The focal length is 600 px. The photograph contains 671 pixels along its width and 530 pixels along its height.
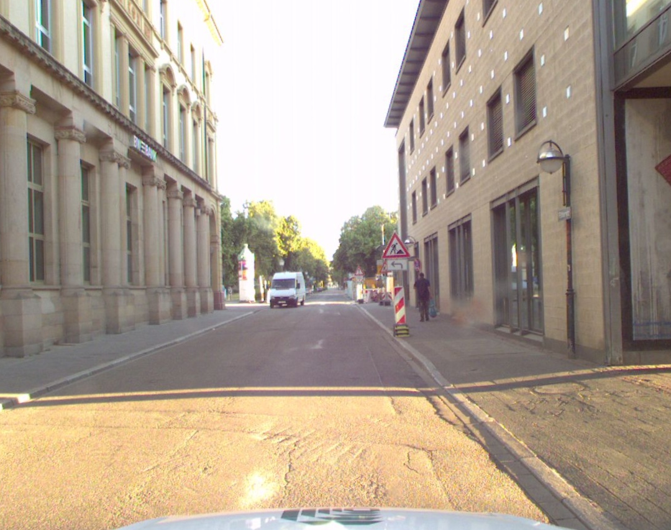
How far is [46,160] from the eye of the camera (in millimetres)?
16284

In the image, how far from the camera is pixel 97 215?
63.2 ft

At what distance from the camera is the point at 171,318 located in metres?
25.4

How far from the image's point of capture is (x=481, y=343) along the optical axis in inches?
529

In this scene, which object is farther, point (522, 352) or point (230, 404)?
point (522, 352)

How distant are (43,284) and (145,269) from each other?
7.95 meters

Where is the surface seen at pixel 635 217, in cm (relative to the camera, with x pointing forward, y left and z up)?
(938, -457, 71)

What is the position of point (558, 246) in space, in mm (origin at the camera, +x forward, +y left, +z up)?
(11238, -4077, 318)

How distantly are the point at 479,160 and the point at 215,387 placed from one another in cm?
1081

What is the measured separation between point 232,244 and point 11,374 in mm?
64311

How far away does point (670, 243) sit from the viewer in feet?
30.8

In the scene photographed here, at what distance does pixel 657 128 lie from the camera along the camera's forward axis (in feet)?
31.0

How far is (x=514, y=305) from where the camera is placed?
1577 cm

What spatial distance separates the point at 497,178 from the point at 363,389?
8305 mm

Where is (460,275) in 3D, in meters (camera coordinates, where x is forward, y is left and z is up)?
(20.44, -4.14, -0.36)

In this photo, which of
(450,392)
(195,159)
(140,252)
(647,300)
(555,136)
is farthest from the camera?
(195,159)

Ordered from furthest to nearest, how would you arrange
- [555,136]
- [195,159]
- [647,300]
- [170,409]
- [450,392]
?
[195,159] → [555,136] → [647,300] → [450,392] → [170,409]

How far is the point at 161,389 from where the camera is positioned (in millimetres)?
9167

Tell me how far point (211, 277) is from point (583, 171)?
26.9 metres

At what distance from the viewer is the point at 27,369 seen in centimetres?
1156

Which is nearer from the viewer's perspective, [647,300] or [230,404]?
[230,404]

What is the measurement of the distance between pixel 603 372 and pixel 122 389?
730cm

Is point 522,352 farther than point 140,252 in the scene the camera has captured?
No
